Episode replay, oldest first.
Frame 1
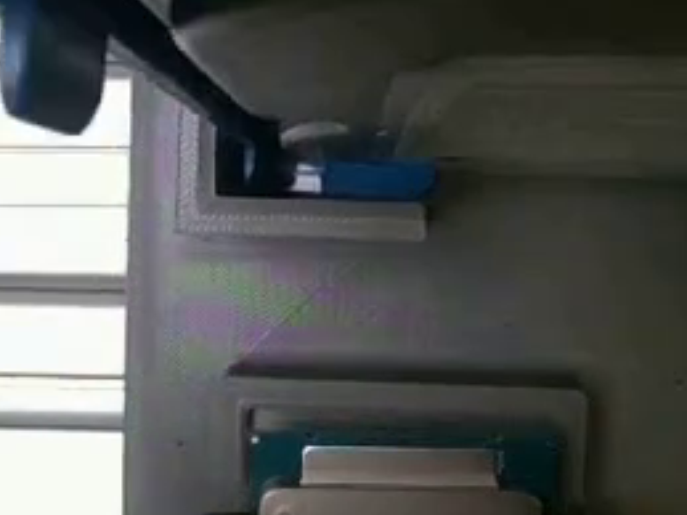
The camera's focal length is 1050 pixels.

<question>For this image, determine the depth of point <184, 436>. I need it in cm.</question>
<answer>17.6 cm</answer>
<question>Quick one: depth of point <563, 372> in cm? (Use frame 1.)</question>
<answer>17.5 cm</answer>
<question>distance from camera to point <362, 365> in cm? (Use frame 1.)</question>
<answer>17.5 cm</answer>
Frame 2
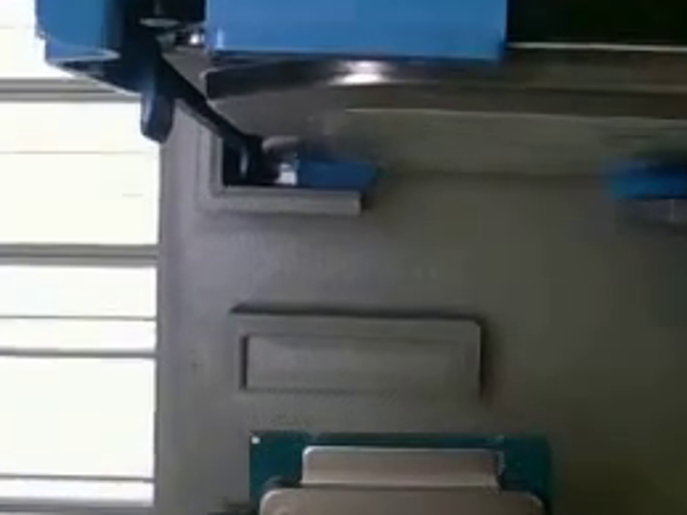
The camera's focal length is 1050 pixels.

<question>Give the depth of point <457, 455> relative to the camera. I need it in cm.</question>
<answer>14.7 cm</answer>
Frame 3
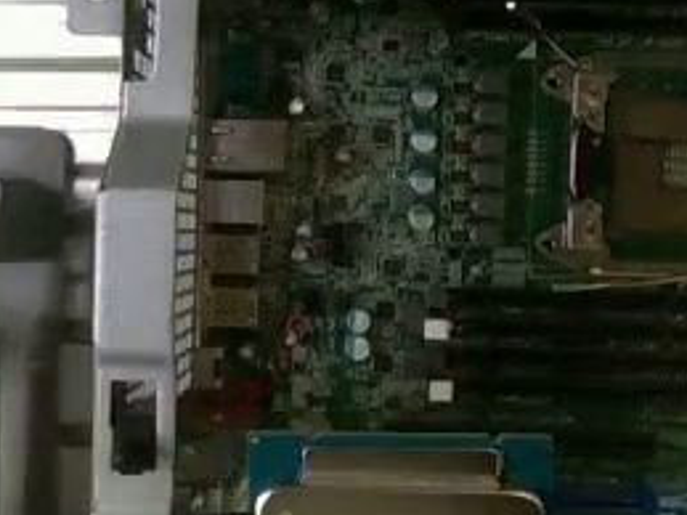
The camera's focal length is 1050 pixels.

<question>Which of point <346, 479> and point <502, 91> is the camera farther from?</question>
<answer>Point <502, 91></answer>
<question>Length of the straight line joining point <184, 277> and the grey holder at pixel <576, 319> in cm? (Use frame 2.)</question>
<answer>9.2 cm</answer>
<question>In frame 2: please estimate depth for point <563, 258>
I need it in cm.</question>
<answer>24.4 cm</answer>
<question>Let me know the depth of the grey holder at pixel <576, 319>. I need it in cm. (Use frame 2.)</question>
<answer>24.5 cm</answer>
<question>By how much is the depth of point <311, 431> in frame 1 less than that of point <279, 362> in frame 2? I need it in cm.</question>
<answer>7.6 cm</answer>
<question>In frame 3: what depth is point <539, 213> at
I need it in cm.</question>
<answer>36.5 cm</answer>
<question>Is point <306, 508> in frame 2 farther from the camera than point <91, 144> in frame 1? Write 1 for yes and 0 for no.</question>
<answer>0</answer>
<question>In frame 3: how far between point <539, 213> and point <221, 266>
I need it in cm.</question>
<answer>11.2 cm</answer>
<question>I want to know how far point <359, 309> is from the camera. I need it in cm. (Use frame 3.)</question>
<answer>36.6 cm</answer>
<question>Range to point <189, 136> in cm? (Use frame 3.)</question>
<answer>22.9 cm</answer>
